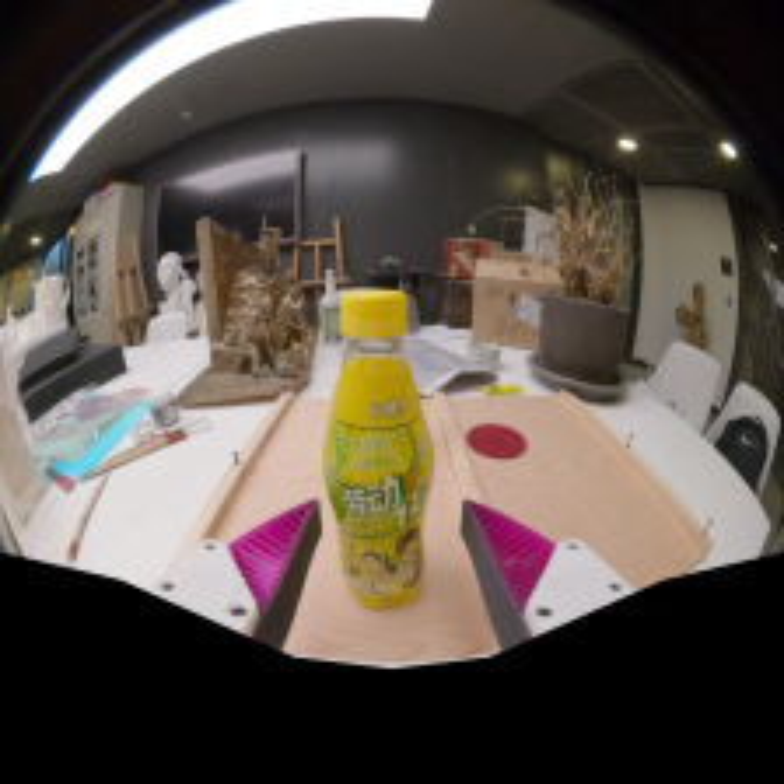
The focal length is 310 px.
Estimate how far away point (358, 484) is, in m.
0.14
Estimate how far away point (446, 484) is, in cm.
34.7
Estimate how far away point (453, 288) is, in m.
1.96
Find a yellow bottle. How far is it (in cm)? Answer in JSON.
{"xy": [376, 446], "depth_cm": 13.9}
